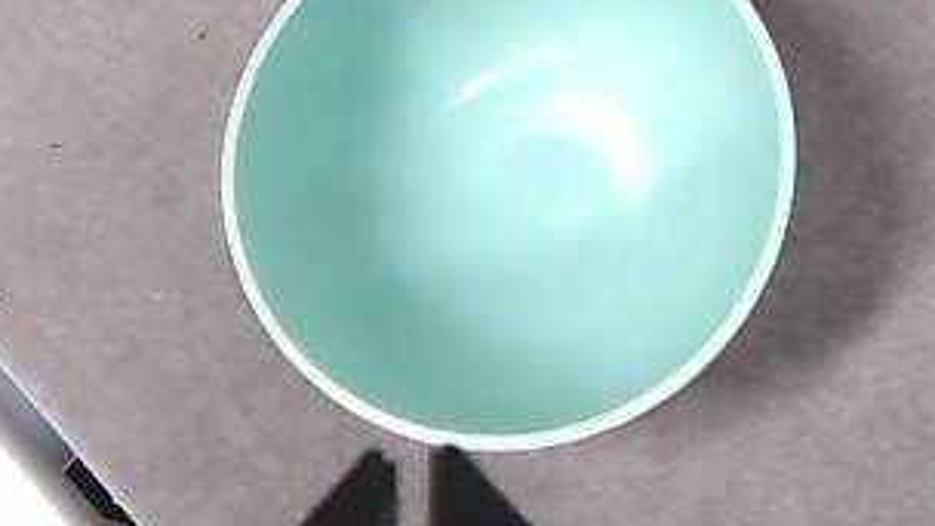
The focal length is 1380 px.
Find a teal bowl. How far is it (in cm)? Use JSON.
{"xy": [509, 136], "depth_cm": 33.3}
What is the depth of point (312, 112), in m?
0.309
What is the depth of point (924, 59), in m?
0.322
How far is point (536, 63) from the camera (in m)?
0.332
